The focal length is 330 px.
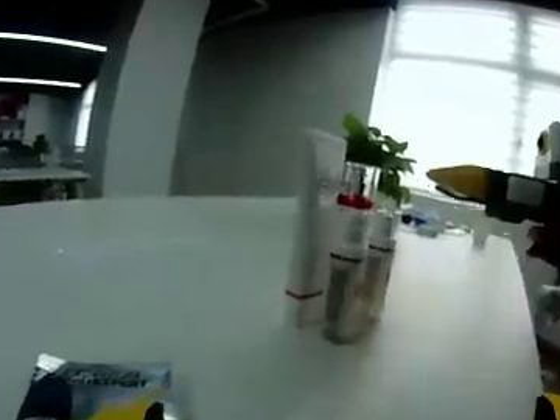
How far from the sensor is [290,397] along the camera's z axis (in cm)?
19.4

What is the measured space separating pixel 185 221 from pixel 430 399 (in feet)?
2.144

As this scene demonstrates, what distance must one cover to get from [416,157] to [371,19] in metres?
1.289

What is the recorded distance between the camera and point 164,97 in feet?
8.881

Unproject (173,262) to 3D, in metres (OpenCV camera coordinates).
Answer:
(-0.154, 0.070, 0.453)

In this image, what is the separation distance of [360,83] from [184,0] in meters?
1.807

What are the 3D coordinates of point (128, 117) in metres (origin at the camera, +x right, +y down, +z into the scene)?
(-1.294, -0.794, 2.500)

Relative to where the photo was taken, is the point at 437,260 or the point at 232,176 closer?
the point at 437,260

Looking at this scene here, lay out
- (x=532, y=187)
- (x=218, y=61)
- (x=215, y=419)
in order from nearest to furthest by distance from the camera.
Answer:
1. (x=215, y=419)
2. (x=532, y=187)
3. (x=218, y=61)

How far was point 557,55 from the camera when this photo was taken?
5.278ft

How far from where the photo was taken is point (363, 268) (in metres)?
0.273

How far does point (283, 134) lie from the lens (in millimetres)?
2834

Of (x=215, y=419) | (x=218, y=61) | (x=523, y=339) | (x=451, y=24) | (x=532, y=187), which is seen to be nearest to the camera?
(x=215, y=419)

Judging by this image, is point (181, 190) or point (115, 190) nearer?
point (115, 190)

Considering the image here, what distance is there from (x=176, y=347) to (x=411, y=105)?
251.8cm

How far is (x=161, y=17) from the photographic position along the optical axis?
7.946 ft

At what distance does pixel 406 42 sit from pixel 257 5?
1.606 m

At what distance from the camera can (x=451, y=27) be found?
2097mm

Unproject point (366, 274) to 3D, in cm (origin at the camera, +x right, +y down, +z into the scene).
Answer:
(8.5, 6.4, 31.5)

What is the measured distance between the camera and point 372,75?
2.388 meters

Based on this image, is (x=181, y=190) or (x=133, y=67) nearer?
(x=133, y=67)

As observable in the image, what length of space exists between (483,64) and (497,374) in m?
2.530

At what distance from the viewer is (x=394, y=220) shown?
0.322 m
